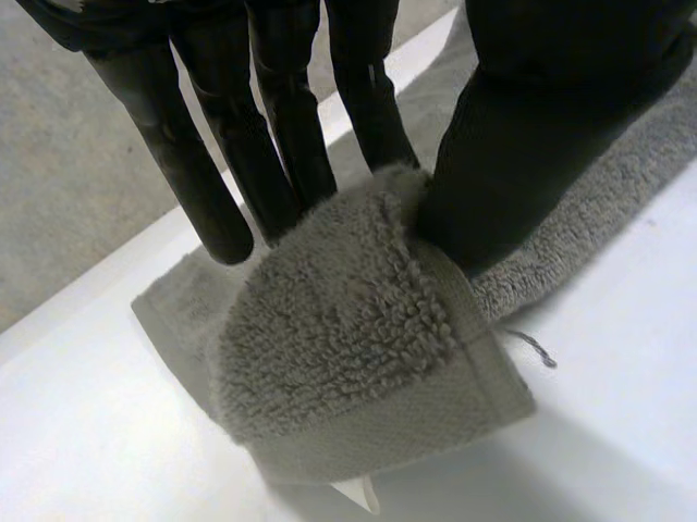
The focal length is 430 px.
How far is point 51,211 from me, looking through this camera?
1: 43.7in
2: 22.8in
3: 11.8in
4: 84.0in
2: 22.8in
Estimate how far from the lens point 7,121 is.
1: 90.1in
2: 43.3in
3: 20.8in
3: 20.8in
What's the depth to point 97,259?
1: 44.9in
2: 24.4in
2: 24.4in
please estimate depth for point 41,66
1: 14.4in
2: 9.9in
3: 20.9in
3: 20.9in
